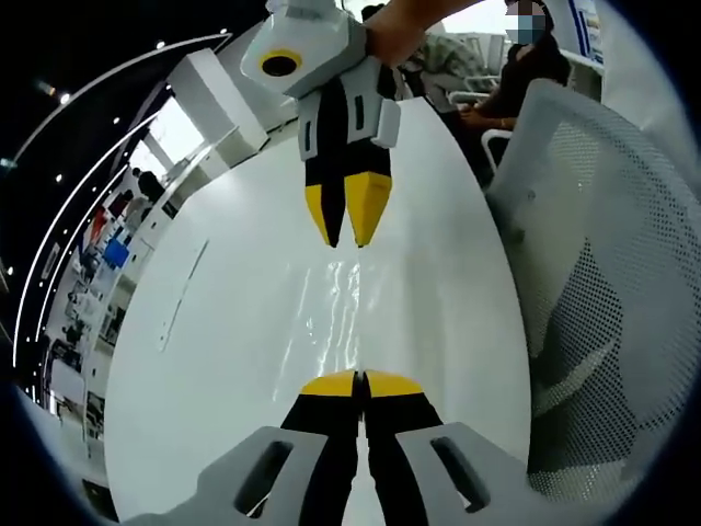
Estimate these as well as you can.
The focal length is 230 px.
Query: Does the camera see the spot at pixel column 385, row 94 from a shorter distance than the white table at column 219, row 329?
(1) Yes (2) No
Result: (1)
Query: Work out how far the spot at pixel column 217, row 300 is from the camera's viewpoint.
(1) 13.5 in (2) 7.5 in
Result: (1)
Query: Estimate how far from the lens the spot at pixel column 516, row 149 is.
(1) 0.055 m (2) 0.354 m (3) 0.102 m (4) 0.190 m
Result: (4)
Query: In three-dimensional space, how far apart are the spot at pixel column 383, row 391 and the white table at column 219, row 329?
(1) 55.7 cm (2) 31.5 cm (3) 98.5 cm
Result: (2)
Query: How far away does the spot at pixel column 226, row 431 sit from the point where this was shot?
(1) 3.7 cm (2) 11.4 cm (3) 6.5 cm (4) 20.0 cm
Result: (4)
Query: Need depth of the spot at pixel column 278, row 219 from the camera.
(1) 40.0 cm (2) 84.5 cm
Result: (1)
